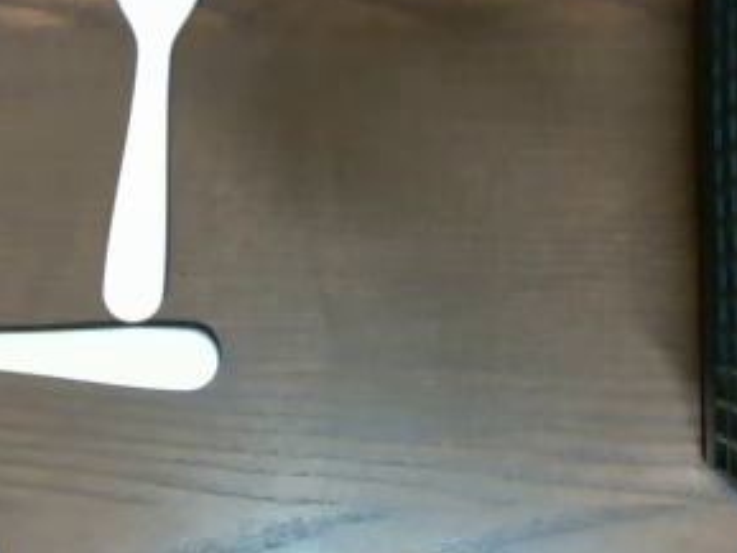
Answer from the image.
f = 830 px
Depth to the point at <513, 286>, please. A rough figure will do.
The camera is 31 cm from the point at <513, 286>.
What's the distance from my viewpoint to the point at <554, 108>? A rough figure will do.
The point at <554, 108> sits about 31 cm away.
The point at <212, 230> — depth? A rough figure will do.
Around 31 cm.
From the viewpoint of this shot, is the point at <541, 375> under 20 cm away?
nope
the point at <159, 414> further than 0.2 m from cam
yep
